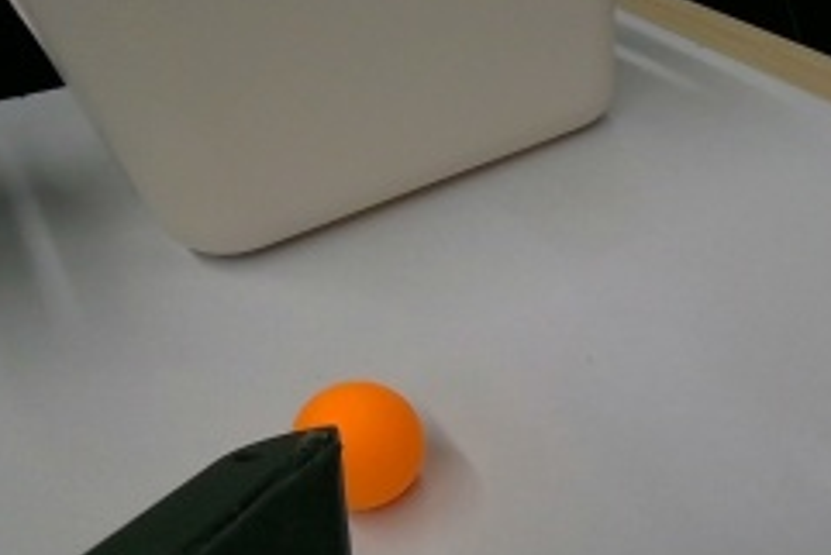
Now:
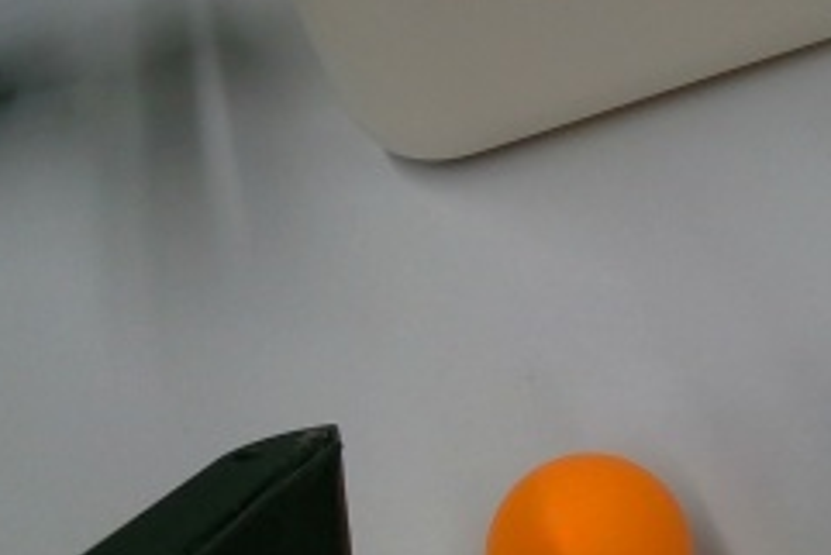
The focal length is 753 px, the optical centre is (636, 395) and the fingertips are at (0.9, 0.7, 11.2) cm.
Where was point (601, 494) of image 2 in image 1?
[358, 401]
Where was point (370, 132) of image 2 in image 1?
[178, 237]
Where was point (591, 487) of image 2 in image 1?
[352, 398]
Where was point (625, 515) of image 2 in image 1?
[375, 413]
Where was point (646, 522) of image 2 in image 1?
[388, 413]
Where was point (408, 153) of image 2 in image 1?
[211, 249]
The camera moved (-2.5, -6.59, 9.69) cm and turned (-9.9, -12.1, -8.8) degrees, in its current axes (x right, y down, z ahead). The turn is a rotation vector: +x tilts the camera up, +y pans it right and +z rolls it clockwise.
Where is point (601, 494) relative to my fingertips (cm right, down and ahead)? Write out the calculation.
Match in image 1: (358, 401)
Lens distortion: small
Corrected for the turn = (358, 401) rotated by (9.9, 12.1, 8.8) degrees = (537, 243)
Parallax in y = 243 - 494 = -251 px
Pixels from centre = 243 - 395 = -152 px
Depth = (focal length × move down - pixels from centre × move ahead) / parallax = (753 × (-6.59) - (-152) × 9.69) / (-251) = (-4962.27 - (-1472.88)) / (-251) = -3489.39 / (-251) = 13.9 cm
Right of the camera = (x - centre x) × depth / focal length = (601 - 636) × 13.9 / 753 = -0.6 cm
Down from the camera = (y - centre y) × depth / focal length = (494 - 395) × 13.9 / 753 = 1.8 cm
Offset = (right, down, depth) - fingertips = (-0.6, 1.8, 13.9) - (0.9, 0.7, 11.2) = (-1.5, 1.1, 2.7) cm
Between the fingers? no
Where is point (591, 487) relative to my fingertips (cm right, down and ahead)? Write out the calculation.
Match in image 1: (352, 398)
Lens distortion: small
Corrected for the turn = (352, 398) rotated by (9.9, 12.1, 8.8) degrees = (531, 240)
Parallax in y = 240 - 487 = -247 px
Pixels from centre = 240 - 395 = -155 px
Depth = (focal length × move down - pixels from centre × move ahead) / parallax = (753 × (-6.59) - (-155) × 9.69) / (-247) = (-4962.27 - (-1501.95)) / (-247) = -3460.32 / (-247) = 14.0 cm
Right of the camera = (x - centre x) × depth / focal length = (591 - 636) × 14.0 / 753 = -0.8 cm
Down from the camera = (y - centre y) × depth / focal length = (487 - 395) × 14.0 / 753 = 1.7 cm
Offset = (right, down, depth) - fingertips = (-0.8, 1.7, 14.0) - (0.9, 0.7, 11.2) = (-1.7, 1.0, 2.8) cm
Between the fingers? no
